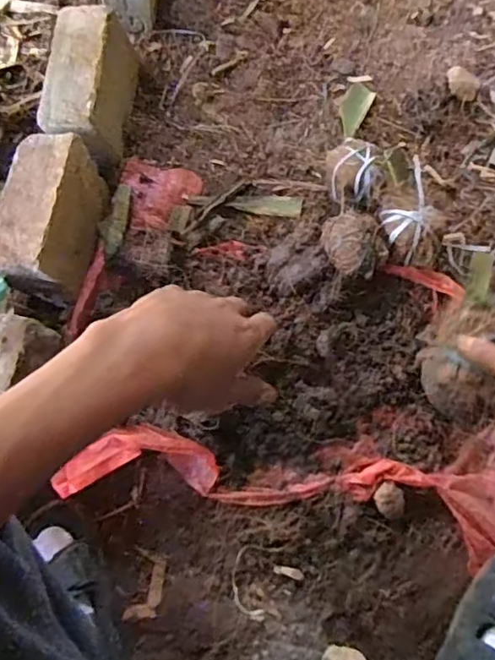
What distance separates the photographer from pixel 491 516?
73.4cm

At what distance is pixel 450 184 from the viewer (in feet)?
2.765

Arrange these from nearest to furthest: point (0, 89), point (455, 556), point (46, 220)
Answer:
point (46, 220)
point (455, 556)
point (0, 89)

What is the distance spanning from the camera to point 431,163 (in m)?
0.854

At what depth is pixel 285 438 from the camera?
72.2cm

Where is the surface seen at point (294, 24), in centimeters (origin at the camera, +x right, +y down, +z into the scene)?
(7.7, -49.9, 89.9)

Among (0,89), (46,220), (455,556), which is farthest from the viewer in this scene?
(0,89)

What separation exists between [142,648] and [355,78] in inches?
31.59

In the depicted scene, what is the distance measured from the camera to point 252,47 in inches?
34.47

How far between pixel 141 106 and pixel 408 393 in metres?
0.538

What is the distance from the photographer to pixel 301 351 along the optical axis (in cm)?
74.1

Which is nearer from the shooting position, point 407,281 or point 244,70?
point 407,281

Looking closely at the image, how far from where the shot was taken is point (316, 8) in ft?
2.991

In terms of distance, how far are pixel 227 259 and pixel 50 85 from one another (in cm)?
32.4

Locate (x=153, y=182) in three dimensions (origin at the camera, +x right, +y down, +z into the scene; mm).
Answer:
(-133, -208, 789)

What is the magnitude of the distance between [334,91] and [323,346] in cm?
40.5

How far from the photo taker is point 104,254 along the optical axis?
0.742 m

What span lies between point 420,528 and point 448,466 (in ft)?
0.262

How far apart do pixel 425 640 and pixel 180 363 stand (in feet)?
1.810

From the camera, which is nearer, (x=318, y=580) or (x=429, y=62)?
(x=318, y=580)

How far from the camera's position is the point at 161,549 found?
702 mm

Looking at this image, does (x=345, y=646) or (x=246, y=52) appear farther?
(x=246, y=52)

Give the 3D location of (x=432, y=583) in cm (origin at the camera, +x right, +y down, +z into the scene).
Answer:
(20.1, 27.4, 72.2)
